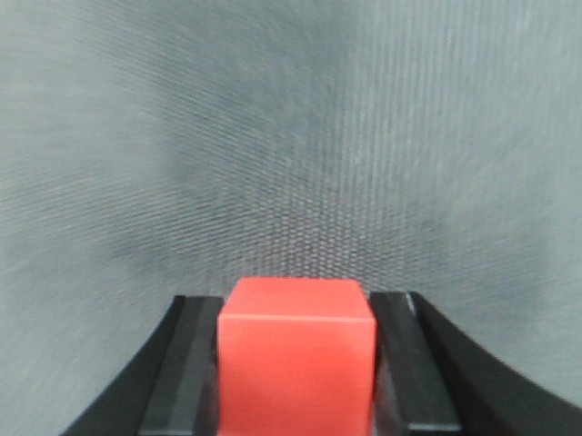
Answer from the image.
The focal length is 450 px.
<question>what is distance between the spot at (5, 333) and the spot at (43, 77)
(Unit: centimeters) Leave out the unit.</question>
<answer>8.9</answer>
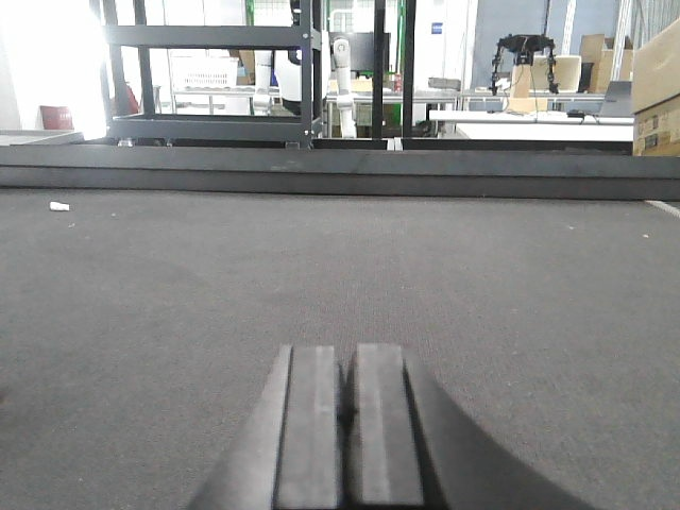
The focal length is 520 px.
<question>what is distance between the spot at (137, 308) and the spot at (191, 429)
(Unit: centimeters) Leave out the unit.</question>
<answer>20.7</answer>
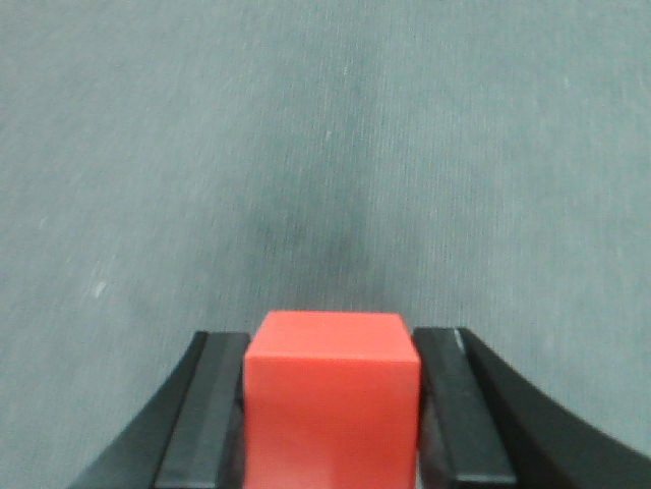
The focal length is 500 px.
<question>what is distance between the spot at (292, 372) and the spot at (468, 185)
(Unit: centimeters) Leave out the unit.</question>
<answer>22.2</answer>
